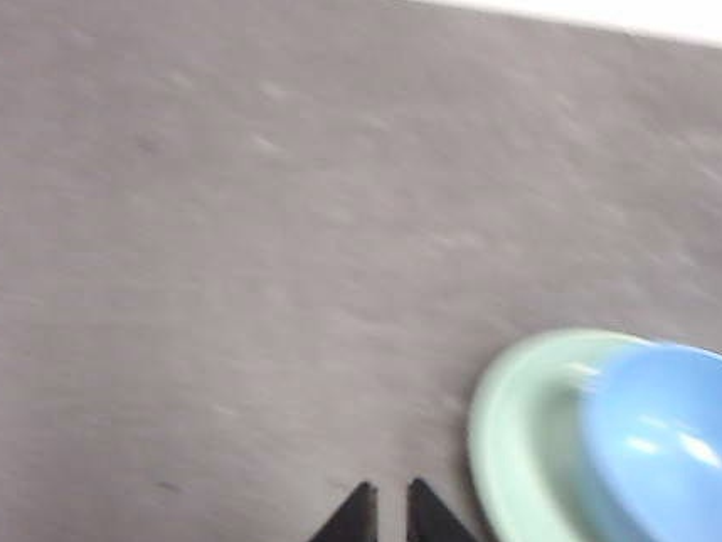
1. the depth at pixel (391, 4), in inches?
It's roughly 29.2 inches from the lens.
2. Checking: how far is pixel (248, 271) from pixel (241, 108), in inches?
6.6 inches or so.
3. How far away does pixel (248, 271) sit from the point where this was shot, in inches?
Estimated at 17.0 inches.
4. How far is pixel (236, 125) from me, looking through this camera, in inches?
Approximately 21.1 inches.
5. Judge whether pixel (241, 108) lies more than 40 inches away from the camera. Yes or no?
No
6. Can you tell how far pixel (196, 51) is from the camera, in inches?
Close to 23.4 inches.
